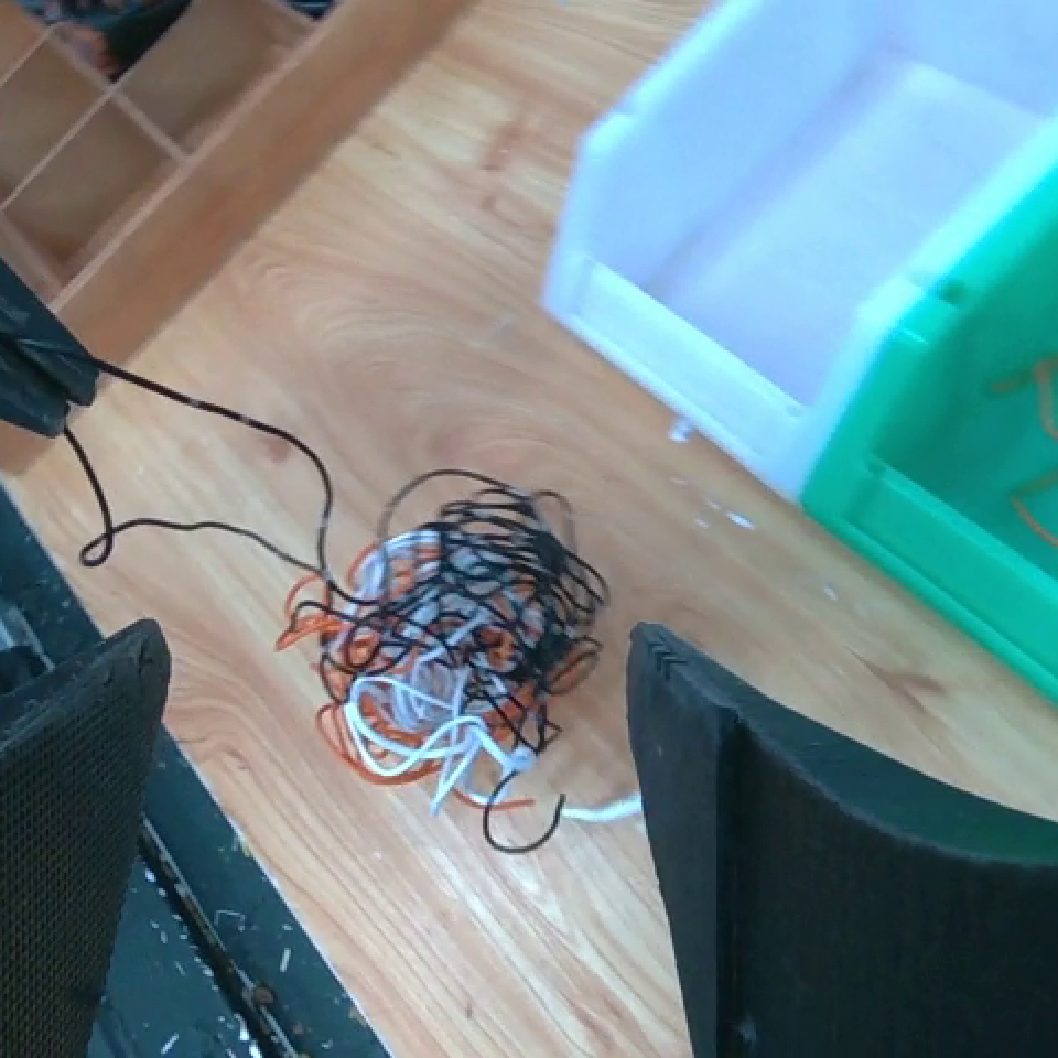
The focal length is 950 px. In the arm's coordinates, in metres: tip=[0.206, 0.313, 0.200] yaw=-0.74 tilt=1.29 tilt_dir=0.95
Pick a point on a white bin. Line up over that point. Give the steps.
White bin: at (812, 155)
Where the gripper would land: (633, 794)
Offset right in the image ≈ 0.088 m
Offset up in the image ≈ 0.232 m
Image right, in the arm's axes = (cos(yaw), sin(yaw)) = (cos(-0.74), sin(-0.74)) = (0.738, -0.674)
Image up, in the arm's axes = (-sin(yaw), cos(yaw)) = (0.674, 0.738)
Move = offset right × image right + offset up × image up = 0.088 × (0.738, -0.674) + 0.232 × (0.674, 0.738) = (0.221, 0.112) m
Goal = tip + move = (0.206, 0.313) + (0.221, 0.112) = (0.427, 0.425) m
Length of the move = √(0.221² + 0.112²) = 0.248 m
Lined up to begin with (within 0.02 m)? 0.248 ≥ 0.02, so no
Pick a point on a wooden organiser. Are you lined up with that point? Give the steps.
Wooden organiser: at (117, 177)
Where the gripper would land: (633, 794)
Offset right in the image ≈ -0.242 m
Offset up in the image ≈ 0.321 m
Image right, in the arm's axes = (cos(yaw), sin(yaw)) = (cos(-0.74), sin(-0.74)) = (0.738, -0.674)
Image up, in the arm's axes = (-sin(yaw), cos(yaw)) = (0.674, 0.738)
Move = offset right × image right + offset up × image up = -0.242 × (0.738, -0.674) + 0.321 × (0.674, 0.738) = (0.038, 0.400) m
Goal = tip + move = (0.206, 0.313) + (0.038, 0.400) = (0.244, 0.713) m
Length of the move = √(0.038² + 0.400²) = 0.402 m
Lined up (within 0.02 m)? 0.402 ≥ 0.02, so no
